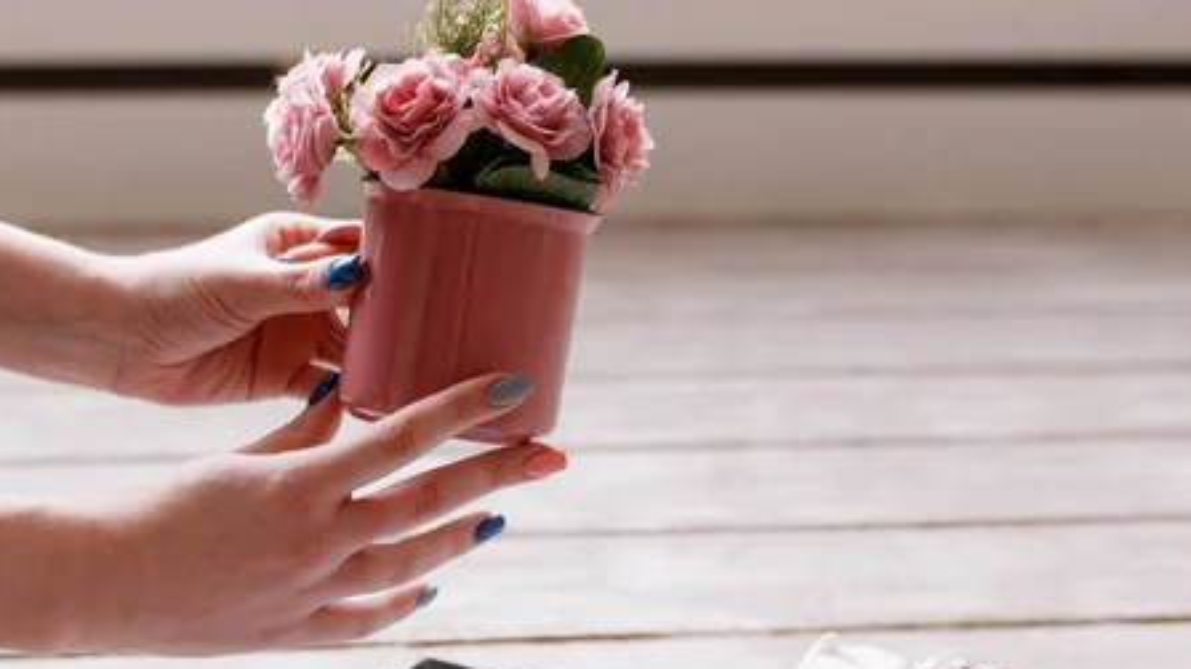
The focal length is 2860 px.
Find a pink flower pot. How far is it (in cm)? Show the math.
Position in the image: (464, 302)
Opposite edges: (345, 361), (598, 222)
Size in the image = √((598 - 345)² + (361 - 222)²) = 289 px
Physical size ≈ 10.2 cm
Depth = focal length × physical size / size in the image = 2860 × 10.2 / 289 = 100.9 cm
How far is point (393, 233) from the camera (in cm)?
101.3
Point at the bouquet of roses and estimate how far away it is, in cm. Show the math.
Position in the image: (470, 107)
Opposite edges: (267, 113), (640, 105)
Size in the image = √((640 - 267)² + (113 - 105)²) = 373 px
Physical size ≈ 13.0 cm
Depth = focal length × physical size / size in the image = 2860 × 13.0 / 373 = 99.7 cm
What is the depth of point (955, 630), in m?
1.254
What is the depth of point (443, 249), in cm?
100.4
